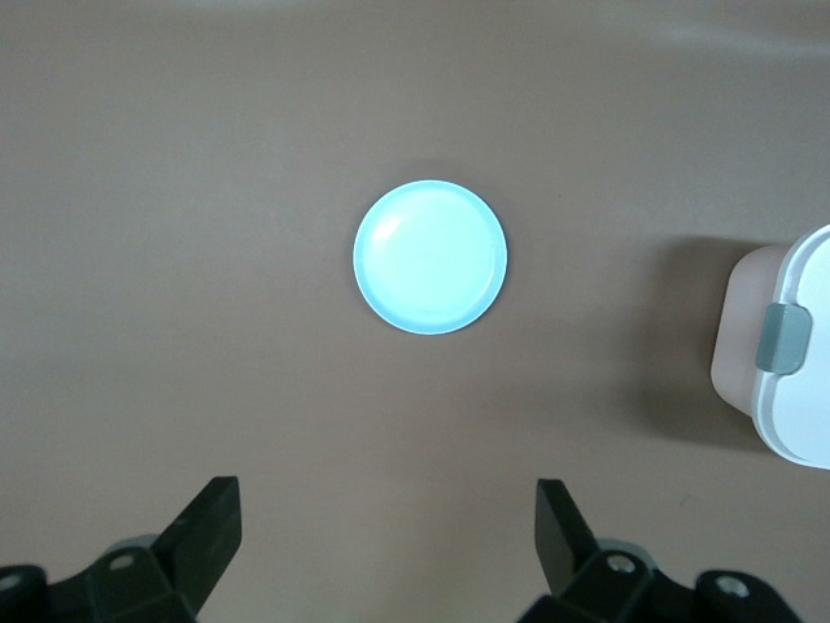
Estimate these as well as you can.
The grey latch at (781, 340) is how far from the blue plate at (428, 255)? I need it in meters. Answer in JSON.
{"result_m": 0.374}
